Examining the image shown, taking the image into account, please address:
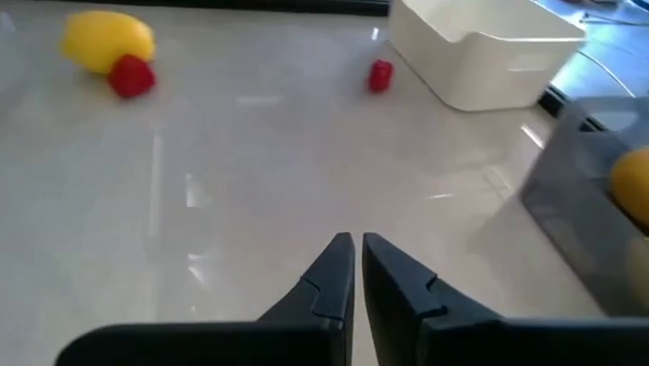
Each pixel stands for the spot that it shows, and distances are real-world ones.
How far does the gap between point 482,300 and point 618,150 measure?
18.9 cm

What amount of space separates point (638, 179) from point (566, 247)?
86 mm

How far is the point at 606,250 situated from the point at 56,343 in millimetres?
310

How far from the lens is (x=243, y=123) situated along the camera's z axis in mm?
305

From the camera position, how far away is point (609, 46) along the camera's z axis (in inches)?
122.36

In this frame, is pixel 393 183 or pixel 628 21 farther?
pixel 628 21

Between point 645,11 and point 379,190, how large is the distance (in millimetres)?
5488

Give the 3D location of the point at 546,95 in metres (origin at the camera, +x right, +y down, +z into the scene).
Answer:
(0.249, -0.097, 0.394)

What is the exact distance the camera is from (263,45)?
16.12 inches

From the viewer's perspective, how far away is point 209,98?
1.062 ft

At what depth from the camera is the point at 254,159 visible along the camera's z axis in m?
0.276

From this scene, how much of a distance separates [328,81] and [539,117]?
23.3cm

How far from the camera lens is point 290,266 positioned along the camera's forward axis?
216mm

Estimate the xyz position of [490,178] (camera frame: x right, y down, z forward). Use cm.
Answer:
(14.2, -0.4, 30.2)

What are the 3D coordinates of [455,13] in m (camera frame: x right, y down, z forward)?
(0.179, -0.230, 0.483)

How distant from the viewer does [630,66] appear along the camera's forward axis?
2843mm

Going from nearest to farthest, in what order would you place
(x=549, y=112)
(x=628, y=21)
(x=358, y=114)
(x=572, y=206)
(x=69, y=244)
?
(x=69, y=244)
(x=572, y=206)
(x=358, y=114)
(x=549, y=112)
(x=628, y=21)

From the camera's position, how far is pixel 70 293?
0.186 metres

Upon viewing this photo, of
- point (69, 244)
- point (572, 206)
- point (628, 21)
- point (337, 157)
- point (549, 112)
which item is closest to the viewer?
point (69, 244)

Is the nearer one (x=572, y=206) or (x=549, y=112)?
(x=572, y=206)

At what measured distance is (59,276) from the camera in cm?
19.1

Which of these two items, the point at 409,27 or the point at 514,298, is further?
the point at 409,27

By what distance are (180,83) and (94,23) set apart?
7.7 cm
